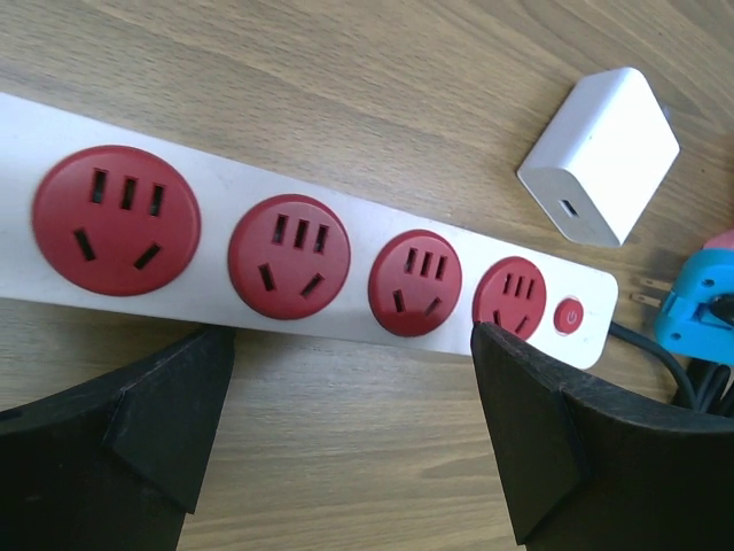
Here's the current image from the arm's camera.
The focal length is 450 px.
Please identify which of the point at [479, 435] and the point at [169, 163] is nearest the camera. the point at [169, 163]
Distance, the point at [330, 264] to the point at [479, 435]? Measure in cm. ~13.6 centimeters
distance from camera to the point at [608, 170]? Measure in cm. It's about 18.5 centimeters away.
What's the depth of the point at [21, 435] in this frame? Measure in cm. I'd estimate 6.1 centimeters.
